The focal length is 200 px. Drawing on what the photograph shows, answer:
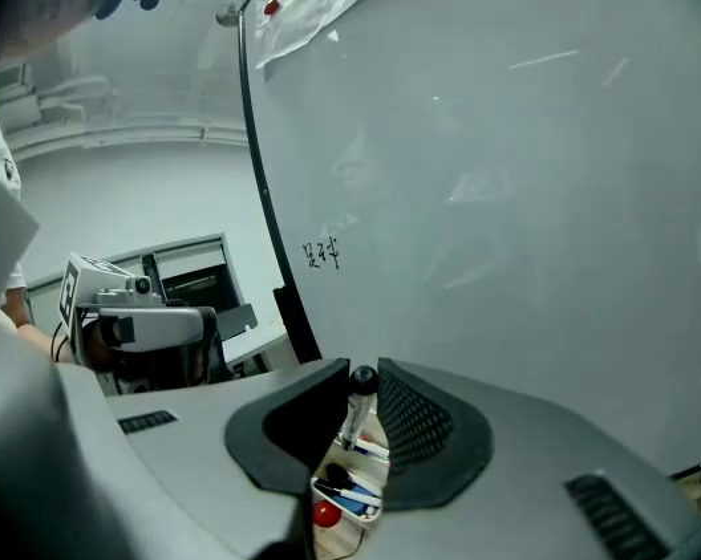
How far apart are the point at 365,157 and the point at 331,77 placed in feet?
0.287

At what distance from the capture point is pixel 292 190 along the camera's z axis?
0.633ft

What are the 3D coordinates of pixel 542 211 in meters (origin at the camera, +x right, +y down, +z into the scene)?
(0.104, -0.035, 0.077)

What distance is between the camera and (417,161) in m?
0.111

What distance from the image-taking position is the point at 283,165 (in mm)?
191

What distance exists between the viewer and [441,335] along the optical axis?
0.140 metres

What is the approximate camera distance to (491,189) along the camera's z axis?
0.298 ft

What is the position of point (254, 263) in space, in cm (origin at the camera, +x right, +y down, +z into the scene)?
(-109.2, -17.4, 217.7)

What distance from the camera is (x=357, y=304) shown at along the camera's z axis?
183mm

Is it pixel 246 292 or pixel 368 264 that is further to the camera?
pixel 246 292

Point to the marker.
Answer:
(357,410)

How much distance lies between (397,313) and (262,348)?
161.9 cm

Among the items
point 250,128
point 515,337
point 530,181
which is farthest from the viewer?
point 250,128

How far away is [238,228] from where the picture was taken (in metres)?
2.080

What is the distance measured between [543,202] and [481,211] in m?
0.036

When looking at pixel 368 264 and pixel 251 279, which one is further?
pixel 251 279

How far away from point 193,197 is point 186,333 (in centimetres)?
240.0

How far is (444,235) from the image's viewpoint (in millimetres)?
117
